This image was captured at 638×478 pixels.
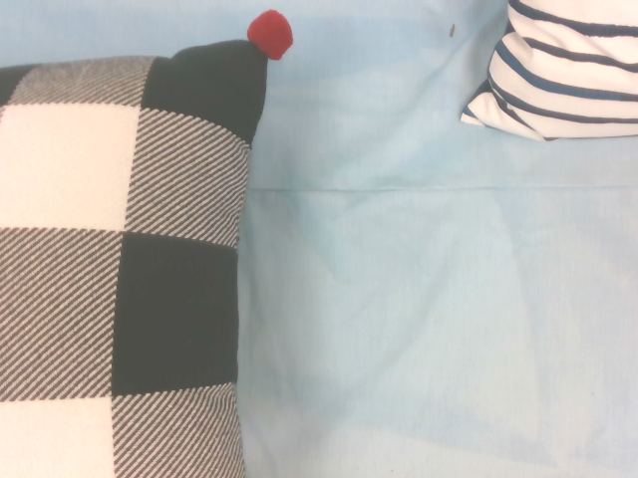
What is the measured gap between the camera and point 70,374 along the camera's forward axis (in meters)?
0.210

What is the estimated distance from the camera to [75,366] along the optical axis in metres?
0.210

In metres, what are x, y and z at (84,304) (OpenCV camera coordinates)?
(-0.082, 0.025, 0.212)

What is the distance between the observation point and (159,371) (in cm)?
22.1

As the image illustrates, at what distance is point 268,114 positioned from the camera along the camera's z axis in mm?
391

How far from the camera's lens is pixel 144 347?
21.8cm

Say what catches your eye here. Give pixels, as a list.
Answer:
- black-and-white check pillow (120, 268)
- larger teal-and-white striped cushion (563, 64)

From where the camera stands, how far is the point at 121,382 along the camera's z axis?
21.3cm

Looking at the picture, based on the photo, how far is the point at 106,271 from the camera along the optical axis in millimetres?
215

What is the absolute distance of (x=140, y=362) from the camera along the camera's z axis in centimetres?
21.7

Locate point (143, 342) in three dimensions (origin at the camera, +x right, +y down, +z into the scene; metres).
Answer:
(-0.064, 0.039, 0.218)
